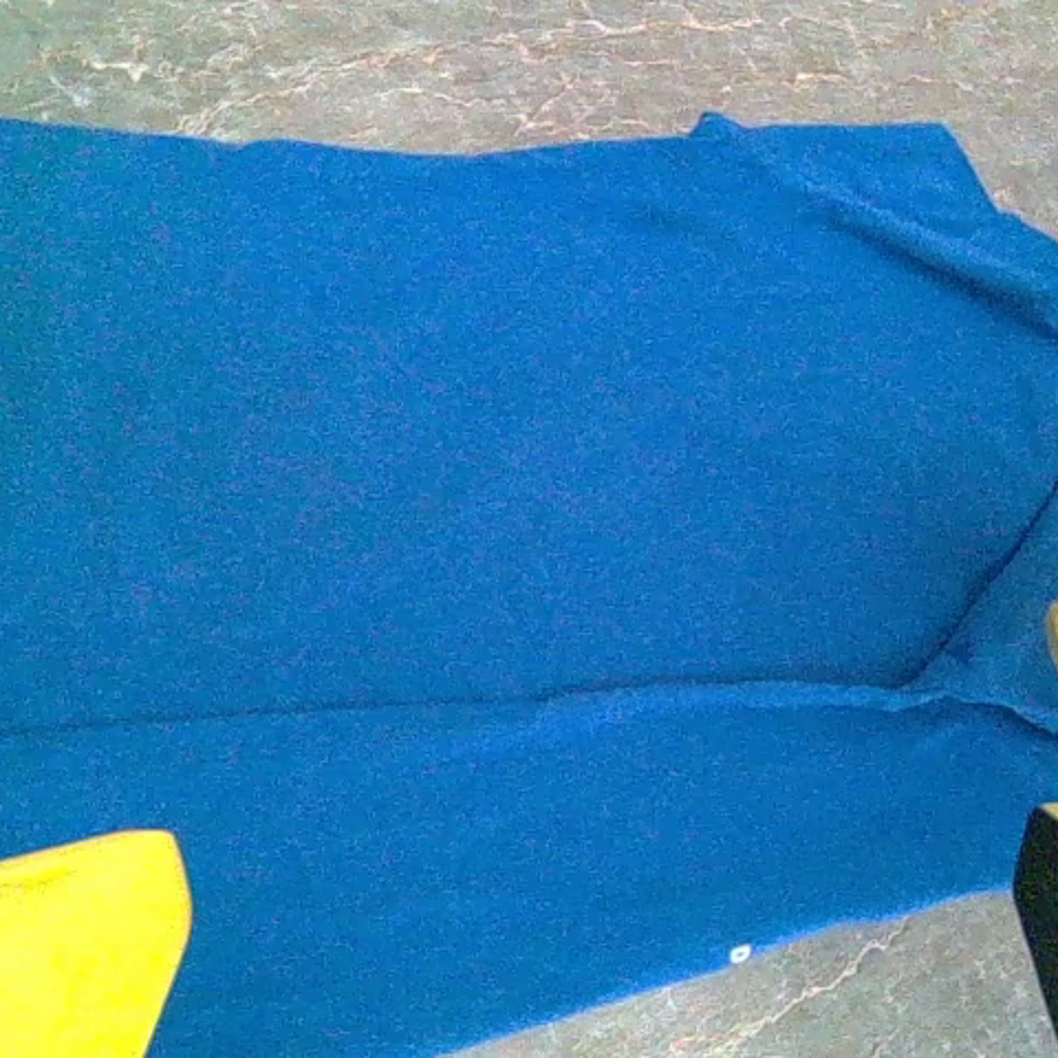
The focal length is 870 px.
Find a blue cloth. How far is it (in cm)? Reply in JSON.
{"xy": [541, 549], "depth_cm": 34.7}
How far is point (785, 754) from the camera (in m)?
0.357
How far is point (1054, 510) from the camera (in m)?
0.442
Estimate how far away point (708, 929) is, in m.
0.325
